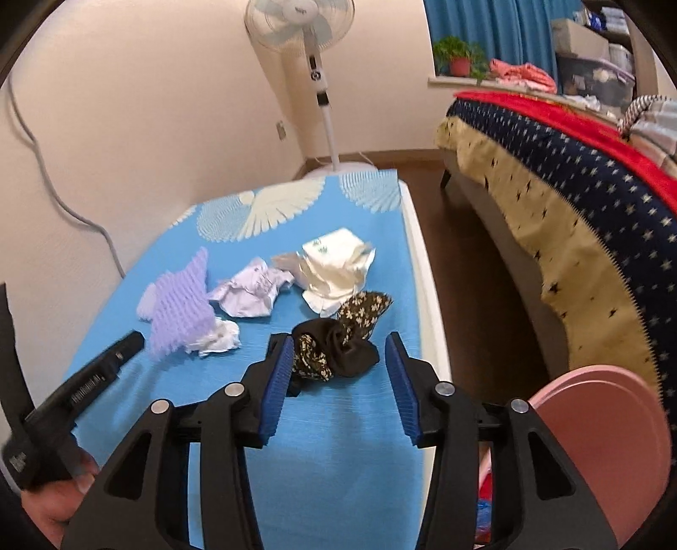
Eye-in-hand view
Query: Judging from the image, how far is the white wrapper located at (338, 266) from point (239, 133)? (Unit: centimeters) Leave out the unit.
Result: 73.9
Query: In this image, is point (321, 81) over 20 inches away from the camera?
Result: Yes.
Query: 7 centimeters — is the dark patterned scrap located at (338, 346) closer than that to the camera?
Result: No.
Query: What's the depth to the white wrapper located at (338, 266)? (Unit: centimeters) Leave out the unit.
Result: 23.5
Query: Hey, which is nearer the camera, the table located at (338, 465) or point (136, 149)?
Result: table located at (338, 465)
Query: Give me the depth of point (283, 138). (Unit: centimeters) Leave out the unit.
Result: 106.6
